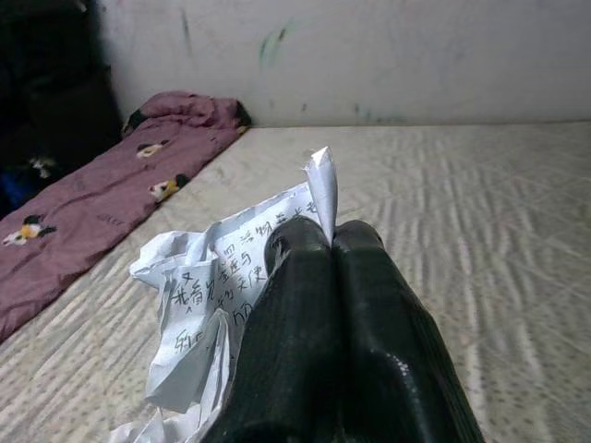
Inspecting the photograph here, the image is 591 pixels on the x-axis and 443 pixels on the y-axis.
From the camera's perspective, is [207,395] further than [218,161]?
No

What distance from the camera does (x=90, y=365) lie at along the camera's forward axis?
571 mm

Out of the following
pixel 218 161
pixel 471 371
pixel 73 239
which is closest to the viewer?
pixel 471 371

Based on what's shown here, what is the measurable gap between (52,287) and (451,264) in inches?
29.21

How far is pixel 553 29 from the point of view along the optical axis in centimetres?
97.9

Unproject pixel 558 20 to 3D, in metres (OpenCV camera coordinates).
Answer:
(0.673, -0.509, 0.966)

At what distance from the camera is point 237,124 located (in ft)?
4.293

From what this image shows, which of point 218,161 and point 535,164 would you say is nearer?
point 535,164

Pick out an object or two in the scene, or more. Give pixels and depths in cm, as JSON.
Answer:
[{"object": "crumpled paper", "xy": [199, 305], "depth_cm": 12.6}]

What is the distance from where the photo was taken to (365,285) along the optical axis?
7.0 cm

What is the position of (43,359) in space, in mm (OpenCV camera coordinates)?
(-396, 221, 596)

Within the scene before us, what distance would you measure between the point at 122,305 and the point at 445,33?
1077mm

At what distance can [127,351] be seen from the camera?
58.5 cm

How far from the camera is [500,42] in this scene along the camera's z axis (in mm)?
1034

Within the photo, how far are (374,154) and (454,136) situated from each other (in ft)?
0.831

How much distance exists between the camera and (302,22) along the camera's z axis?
1171 mm

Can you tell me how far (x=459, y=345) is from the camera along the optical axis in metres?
0.517

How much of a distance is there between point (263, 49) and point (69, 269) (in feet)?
2.935
